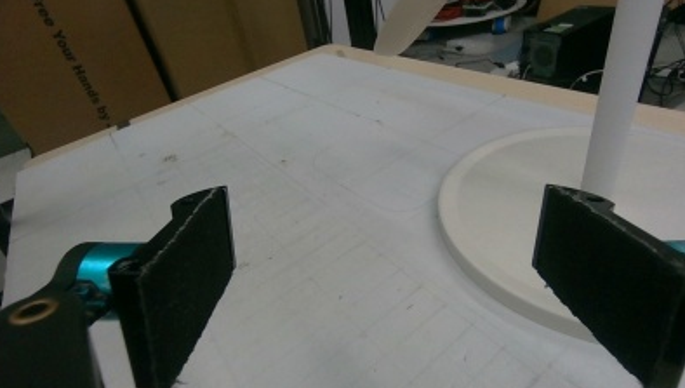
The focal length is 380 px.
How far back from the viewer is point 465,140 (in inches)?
14.49

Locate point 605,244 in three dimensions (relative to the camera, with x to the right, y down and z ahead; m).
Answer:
(0.055, 0.011, 0.078)

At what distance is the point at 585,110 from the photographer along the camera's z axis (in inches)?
14.65

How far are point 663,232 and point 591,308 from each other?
7.64 inches

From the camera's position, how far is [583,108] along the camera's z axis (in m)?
0.375

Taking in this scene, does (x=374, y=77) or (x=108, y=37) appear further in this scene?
(x=108, y=37)

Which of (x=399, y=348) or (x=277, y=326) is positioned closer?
(x=399, y=348)

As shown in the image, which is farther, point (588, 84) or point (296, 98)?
point (588, 84)

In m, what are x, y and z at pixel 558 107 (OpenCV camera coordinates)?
(0.223, -0.090, 0.386)

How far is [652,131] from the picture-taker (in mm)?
332

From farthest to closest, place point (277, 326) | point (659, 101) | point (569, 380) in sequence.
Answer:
1. point (659, 101)
2. point (277, 326)
3. point (569, 380)

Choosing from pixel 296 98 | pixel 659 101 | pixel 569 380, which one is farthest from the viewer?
pixel 659 101

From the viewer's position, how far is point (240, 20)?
5.339 ft

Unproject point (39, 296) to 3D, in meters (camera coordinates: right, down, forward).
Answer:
(-0.050, 0.017, 0.062)

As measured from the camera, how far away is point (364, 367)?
20.2 centimetres

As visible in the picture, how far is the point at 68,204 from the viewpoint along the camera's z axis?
0.411 meters

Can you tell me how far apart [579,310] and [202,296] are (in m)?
0.086

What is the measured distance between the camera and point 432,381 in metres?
0.190

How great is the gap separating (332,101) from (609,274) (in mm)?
456

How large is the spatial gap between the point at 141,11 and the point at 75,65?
0.306 meters

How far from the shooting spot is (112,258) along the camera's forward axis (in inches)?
2.88

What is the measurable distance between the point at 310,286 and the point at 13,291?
0.254 metres

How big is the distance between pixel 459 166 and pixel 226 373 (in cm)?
22.8
